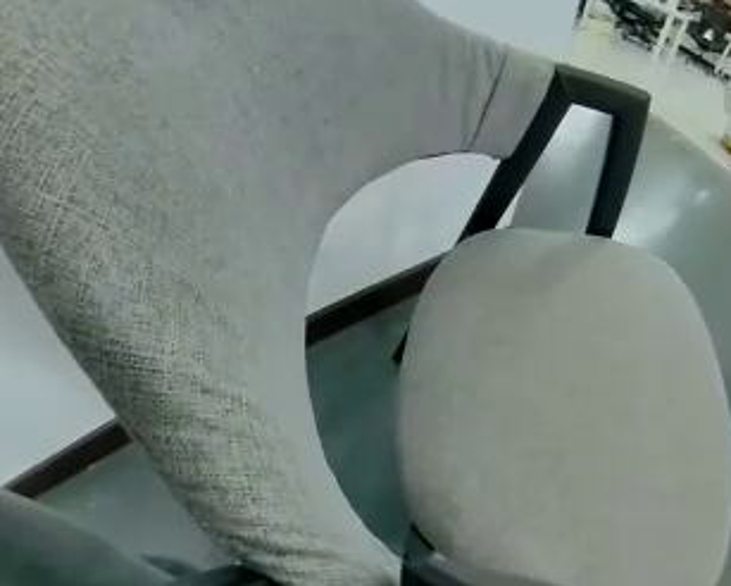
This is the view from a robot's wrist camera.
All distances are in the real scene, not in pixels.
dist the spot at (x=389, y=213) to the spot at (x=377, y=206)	3.8 centimetres
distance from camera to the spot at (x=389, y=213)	70.2 centimetres
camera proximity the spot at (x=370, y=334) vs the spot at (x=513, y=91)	the spot at (x=513, y=91)
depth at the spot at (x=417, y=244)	80.9 centimetres
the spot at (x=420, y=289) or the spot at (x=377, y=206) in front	the spot at (x=377, y=206)
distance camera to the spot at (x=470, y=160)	70.8 centimetres
